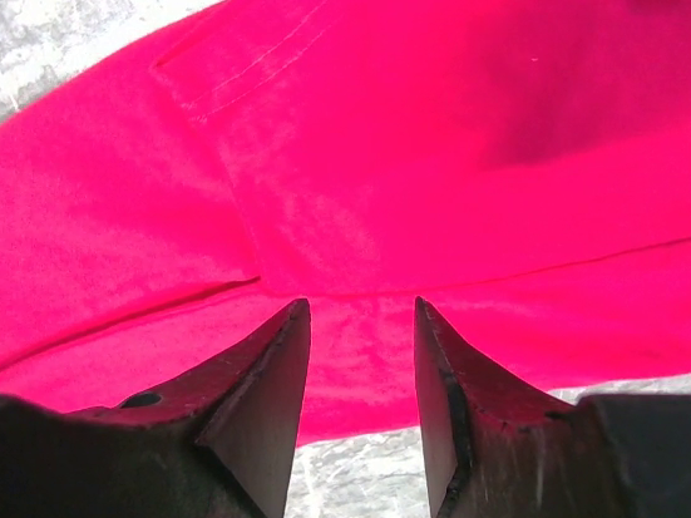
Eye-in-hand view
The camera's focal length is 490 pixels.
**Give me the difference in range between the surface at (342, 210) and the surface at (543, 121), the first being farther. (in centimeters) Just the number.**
2.7

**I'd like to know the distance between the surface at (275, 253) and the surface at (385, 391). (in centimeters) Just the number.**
9.5

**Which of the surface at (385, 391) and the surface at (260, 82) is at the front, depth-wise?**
surface at (260, 82)

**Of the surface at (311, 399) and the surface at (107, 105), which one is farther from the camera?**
surface at (311, 399)

